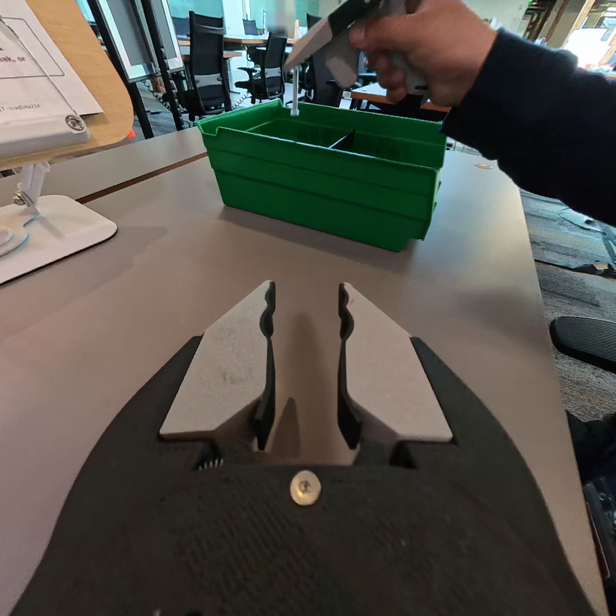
1. Could you estimate how far the point at (79, 242) is from the camera? [centimetres] Digits only.
29.6
2. Could you estimate how far the point at (2, 502) is from the camera? [centimetres] Digits only.
13.9
3. Could you estimate how far the point at (497, 578) is from the camera? [centimetres] Digits only.
4.0
